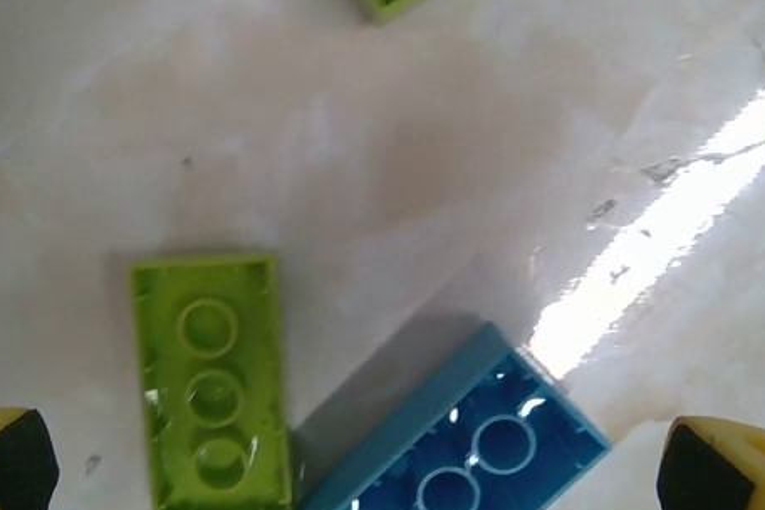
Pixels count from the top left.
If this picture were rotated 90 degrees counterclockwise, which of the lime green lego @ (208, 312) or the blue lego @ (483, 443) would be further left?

The lime green lego.

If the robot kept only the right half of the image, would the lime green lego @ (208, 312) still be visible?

No.

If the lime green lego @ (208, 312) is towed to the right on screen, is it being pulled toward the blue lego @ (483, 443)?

Yes.

